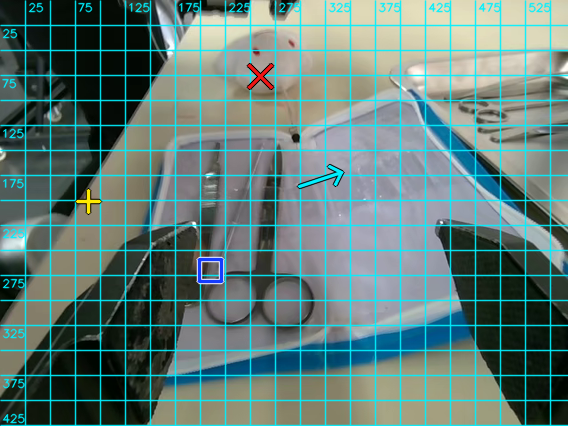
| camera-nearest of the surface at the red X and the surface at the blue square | the surface at the blue square |
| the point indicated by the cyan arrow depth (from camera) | 18.6 cm |
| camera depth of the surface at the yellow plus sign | 18.6 cm |
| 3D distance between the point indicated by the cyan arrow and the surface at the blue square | 8.7 cm |
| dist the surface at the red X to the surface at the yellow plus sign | 16.6 cm |
